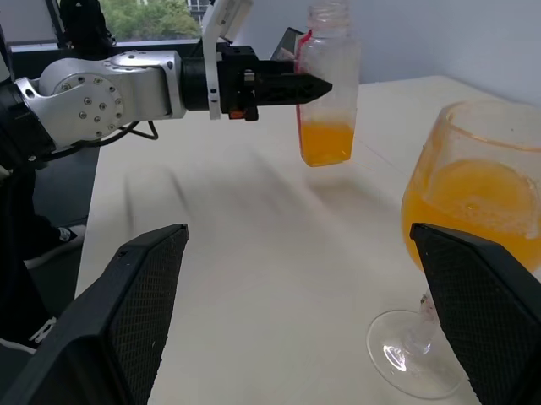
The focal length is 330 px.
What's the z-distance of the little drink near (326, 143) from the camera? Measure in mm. 367 millimetres
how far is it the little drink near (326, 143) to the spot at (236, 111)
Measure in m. 0.109 metres
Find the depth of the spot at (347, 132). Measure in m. 0.362 metres
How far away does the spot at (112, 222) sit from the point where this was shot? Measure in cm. 36.2 centimetres
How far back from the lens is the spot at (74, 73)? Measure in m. 0.262 metres
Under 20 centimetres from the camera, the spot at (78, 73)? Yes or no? no
